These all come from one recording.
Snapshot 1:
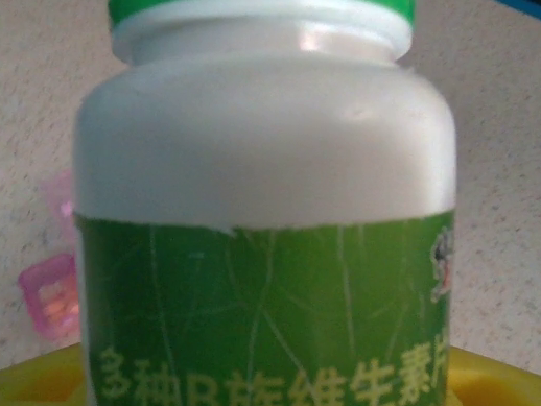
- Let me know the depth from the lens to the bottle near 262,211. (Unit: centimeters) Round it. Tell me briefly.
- Roughly 4 centimeters from the viewpoint.
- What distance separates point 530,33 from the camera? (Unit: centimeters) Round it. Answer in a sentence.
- I'd estimate 48 centimeters.
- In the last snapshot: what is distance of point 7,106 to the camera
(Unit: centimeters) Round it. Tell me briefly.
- Estimated at 32 centimeters.
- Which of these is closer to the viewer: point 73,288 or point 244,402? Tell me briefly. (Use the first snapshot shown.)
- Point 244,402, it seems.
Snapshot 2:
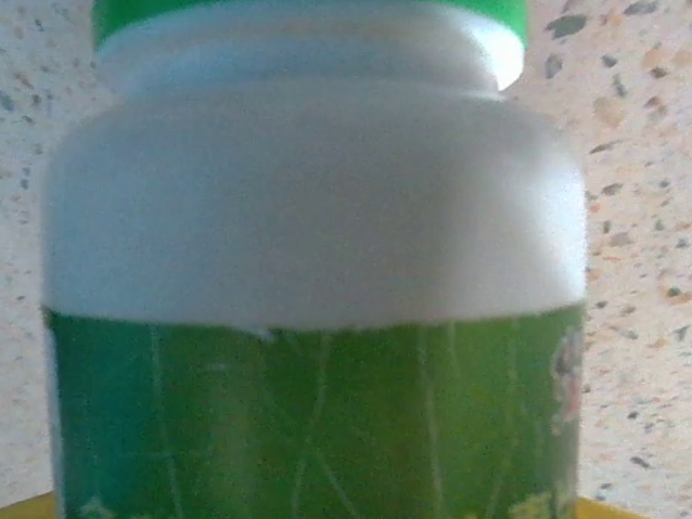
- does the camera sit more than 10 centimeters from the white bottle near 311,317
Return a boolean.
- False
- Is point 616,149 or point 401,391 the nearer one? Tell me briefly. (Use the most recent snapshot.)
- Point 401,391, by the look of it.
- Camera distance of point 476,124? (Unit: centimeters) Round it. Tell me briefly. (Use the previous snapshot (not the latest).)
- Somewhere near 36 centimeters.
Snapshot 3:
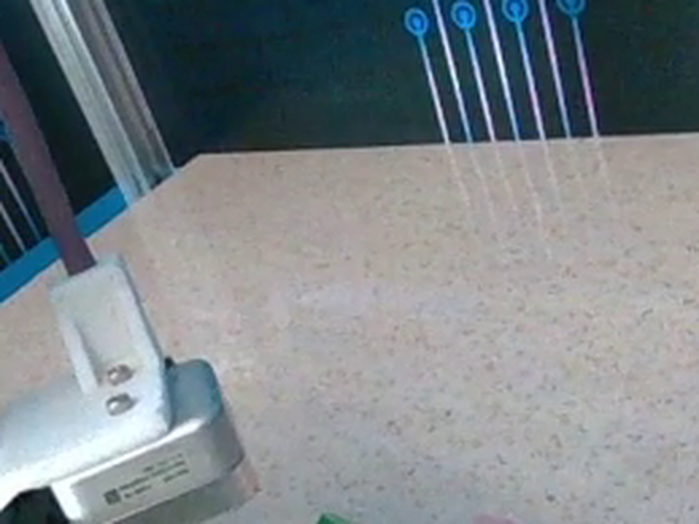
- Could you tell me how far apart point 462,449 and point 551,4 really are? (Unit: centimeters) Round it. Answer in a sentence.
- They're about 32 centimeters apart.
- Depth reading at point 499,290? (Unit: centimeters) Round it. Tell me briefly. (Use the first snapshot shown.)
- 26 centimeters, roughly.
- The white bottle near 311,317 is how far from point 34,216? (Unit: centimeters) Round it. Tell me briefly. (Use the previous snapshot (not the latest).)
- Best guess: 13 centimeters.
